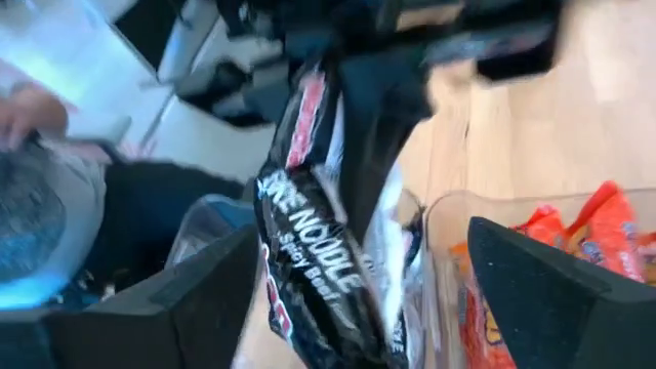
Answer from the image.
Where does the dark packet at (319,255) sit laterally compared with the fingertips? left by 13 mm
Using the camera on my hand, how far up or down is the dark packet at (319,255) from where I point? down by 5 mm
